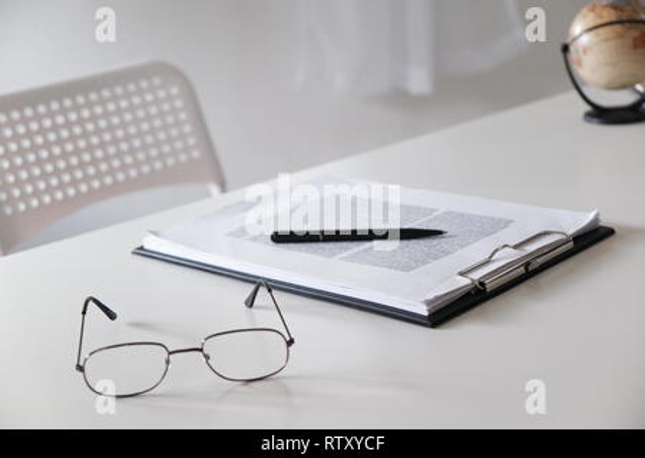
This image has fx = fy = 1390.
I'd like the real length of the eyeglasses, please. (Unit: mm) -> 145mm
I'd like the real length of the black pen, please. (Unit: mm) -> 135mm
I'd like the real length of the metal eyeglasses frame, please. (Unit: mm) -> 146mm
